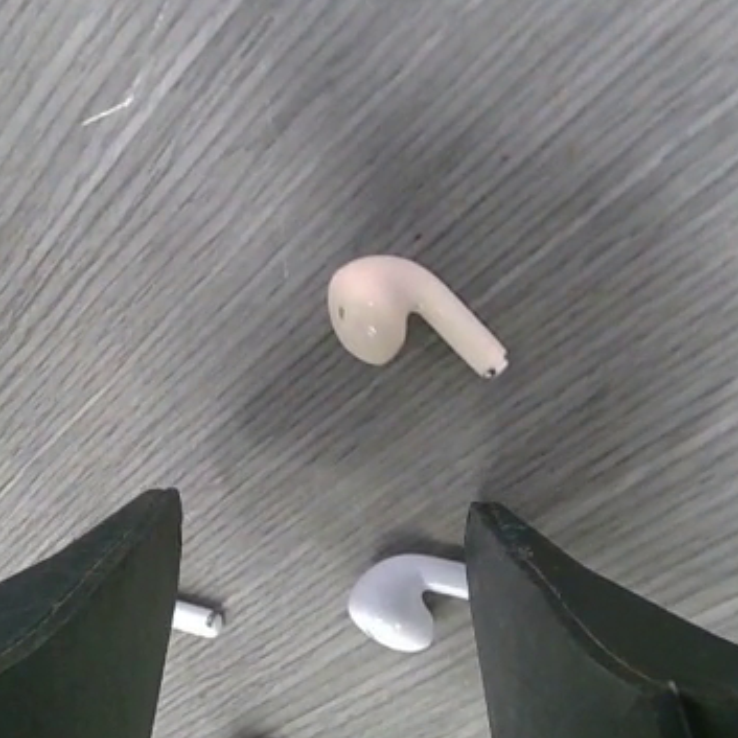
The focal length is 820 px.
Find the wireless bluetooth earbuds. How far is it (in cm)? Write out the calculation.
Position in the image: (400, 598)
Edges: (374, 638), (438, 556)
Size in pixels = sqrt((438 - 374)**2 + (638 - 556)**2) = 104 px
Actual size ~ 2.0 cm
Distance from the camera = focal length * actual size / size in pixels = 820 * 2.0 / 104 = 15.8 cm
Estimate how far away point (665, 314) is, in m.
0.128
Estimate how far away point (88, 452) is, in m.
0.181
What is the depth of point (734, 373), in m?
0.127
